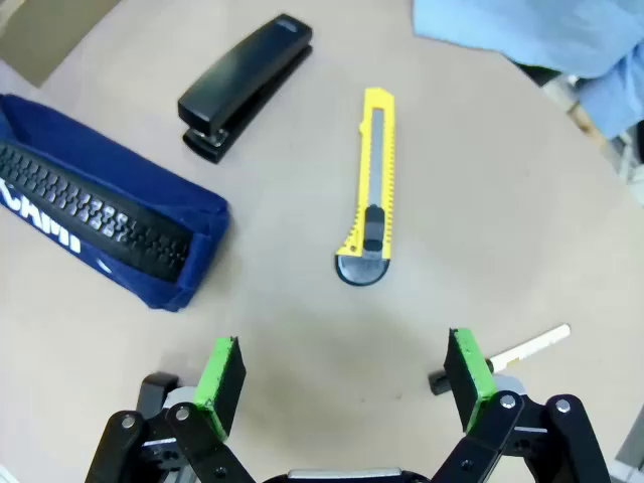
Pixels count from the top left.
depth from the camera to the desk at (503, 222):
26.6 cm
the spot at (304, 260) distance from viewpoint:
24.7 cm
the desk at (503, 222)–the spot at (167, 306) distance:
25.0 cm
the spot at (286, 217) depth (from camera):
24.8 cm
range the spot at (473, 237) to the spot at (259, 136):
17.6 cm
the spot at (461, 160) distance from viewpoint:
26.8 cm
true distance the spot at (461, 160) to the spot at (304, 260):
14.5 cm
